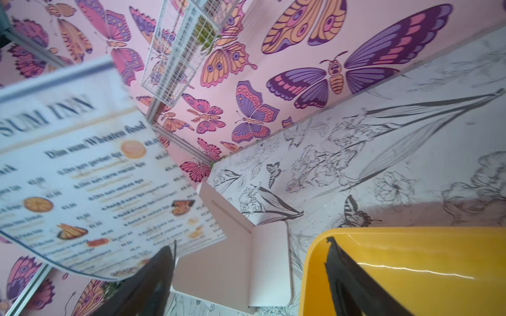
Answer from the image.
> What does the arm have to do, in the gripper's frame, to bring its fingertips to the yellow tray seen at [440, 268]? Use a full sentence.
My fingers reach the yellow tray seen at [440, 268] once I move 21.7 cm right, 10.9 cm down and 6.6 cm forward.
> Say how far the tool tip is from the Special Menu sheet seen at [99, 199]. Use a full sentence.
Right now, the Special Menu sheet seen at [99, 199] is 11.4 cm from the gripper tips.
